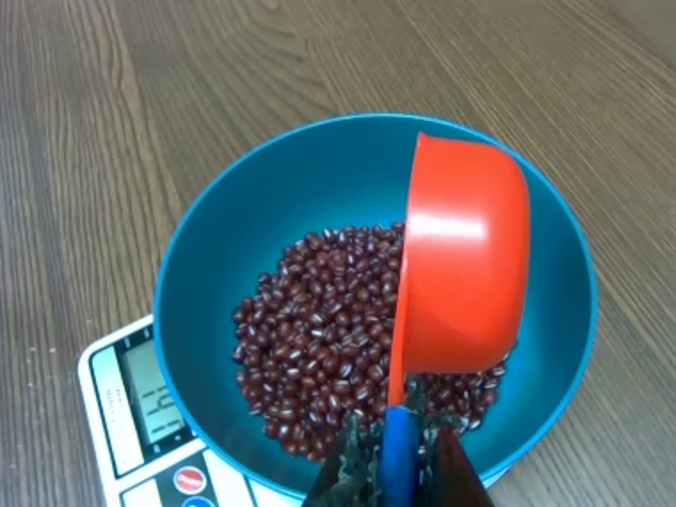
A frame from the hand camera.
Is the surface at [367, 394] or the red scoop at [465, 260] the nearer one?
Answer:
the red scoop at [465, 260]
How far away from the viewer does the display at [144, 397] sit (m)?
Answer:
About 0.296 m.
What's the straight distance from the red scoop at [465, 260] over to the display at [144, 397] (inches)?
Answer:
I'd say 8.6 in.
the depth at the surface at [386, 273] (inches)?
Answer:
It's 11.0 in away.
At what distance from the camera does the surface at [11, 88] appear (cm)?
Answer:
Its depth is about 45.2 cm.
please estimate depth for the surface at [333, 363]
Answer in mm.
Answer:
Somewhere near 249 mm.
